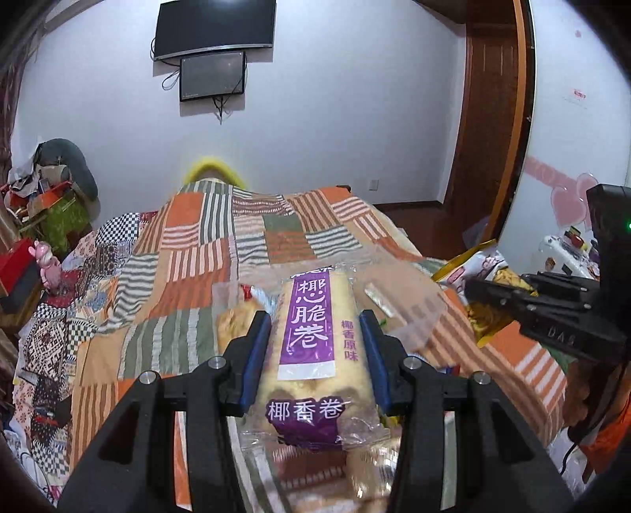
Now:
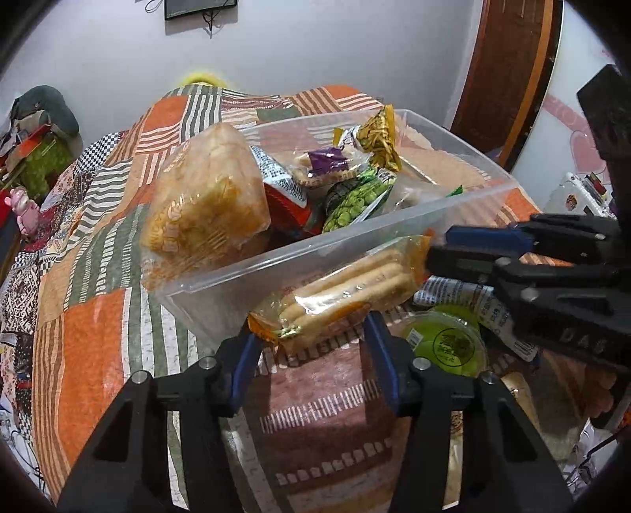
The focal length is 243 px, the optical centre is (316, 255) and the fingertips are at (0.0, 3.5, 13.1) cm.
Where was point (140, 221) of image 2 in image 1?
[182, 326]
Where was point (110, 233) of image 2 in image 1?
[157, 329]
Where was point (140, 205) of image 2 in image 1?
[179, 310]
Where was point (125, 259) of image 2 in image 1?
[174, 353]
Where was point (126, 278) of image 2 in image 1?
[176, 366]
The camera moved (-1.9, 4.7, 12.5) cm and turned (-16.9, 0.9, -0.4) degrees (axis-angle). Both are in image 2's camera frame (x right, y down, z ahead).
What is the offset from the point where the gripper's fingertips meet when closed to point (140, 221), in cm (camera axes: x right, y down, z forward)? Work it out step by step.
Match in image 1: (182, 326)
Lens distortion: too large to triangulate
Estimated depth ≈ 21.6 cm
Right of the camera ≈ -19.4 cm
Down from the camera ≈ -3.8 cm
From the fingertips = (right, down, depth) − fingertips = (-19.4, -3.8, 21.6) − (0.0, 3.5, 13.1) = (-19.4, -7.3, 8.5) cm
Between the fingers? no
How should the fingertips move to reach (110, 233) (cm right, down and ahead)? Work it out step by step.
Match in image 1: (157, 329)
Lens distortion: too large to triangulate
Estimated depth ≈ 21.0 cm
Right of the camera ≈ -24.3 cm
Down from the camera ≈ -2.6 cm
From the fingertips = (right, down, depth) − fingertips = (-24.3, -2.6, 21.0) − (0.0, 3.5, 13.1) = (-24.3, -6.1, 7.9) cm
Between the fingers? no
